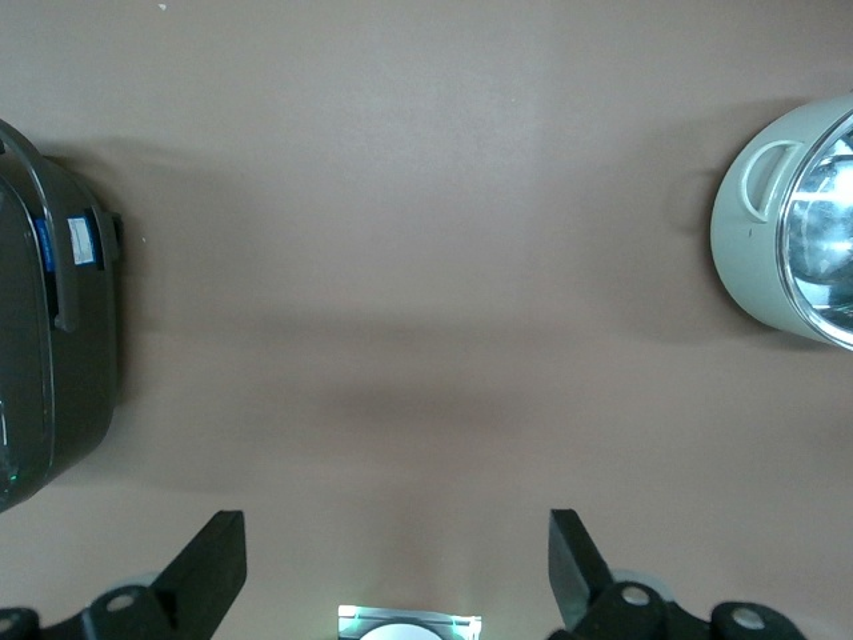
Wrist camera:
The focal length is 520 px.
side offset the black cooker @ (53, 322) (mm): left: 329
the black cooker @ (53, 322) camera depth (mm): 460
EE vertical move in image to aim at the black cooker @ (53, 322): up
